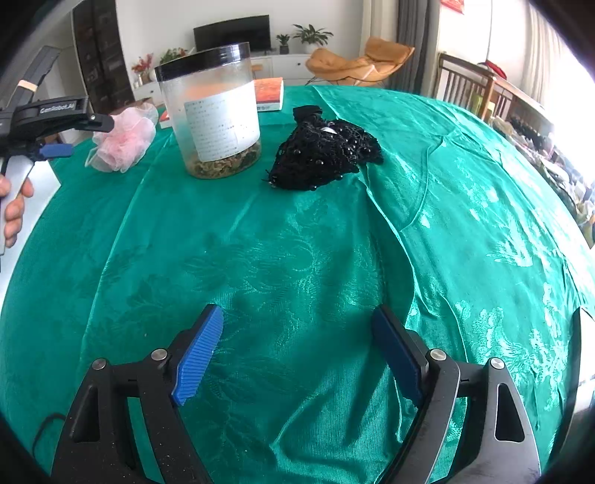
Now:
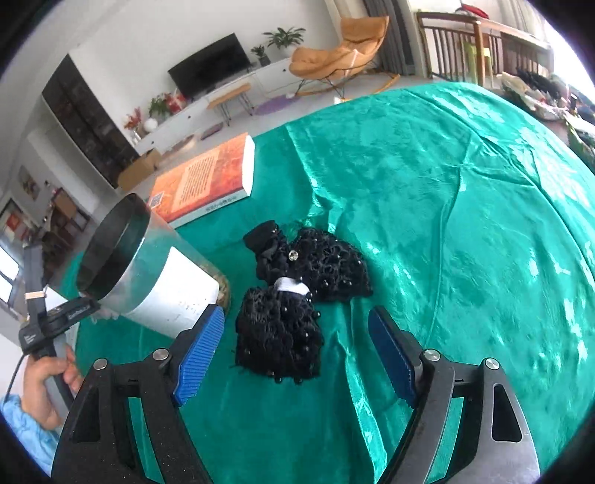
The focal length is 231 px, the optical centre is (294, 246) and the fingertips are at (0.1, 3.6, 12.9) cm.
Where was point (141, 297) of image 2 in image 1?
[211, 93]
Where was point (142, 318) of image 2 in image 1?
[197, 115]
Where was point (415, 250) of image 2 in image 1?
[410, 157]
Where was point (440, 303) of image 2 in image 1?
[429, 183]
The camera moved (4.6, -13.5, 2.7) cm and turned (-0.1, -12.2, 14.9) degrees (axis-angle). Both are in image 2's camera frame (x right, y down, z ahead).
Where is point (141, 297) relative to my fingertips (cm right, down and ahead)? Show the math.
In image 1: (211, 93)
Lens distortion: too large to triangulate
Estimated depth ≈ 11.9 cm
Right of the camera ≈ -9.5 cm
Down from the camera ≈ 3.2 cm
From the fingertips = (right, down, depth) - fingertips = (-9.5, 3.2, 11.9) - (0.1, 3.6, 12.9) = (-9.6, -0.4, -1.0) cm
Between the fingers? no
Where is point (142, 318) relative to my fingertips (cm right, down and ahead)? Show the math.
In image 1: (197, 115)
Lens distortion: too large to triangulate
Estimated depth ≈ 12.5 cm
Right of the camera ≈ -10.2 cm
Down from the camera ≈ 4.8 cm
From the fingertips = (right, down, depth) - fingertips = (-10.2, 4.8, 12.5) - (0.1, 3.6, 12.9) = (-10.3, 1.2, -0.4) cm
Between the fingers? no
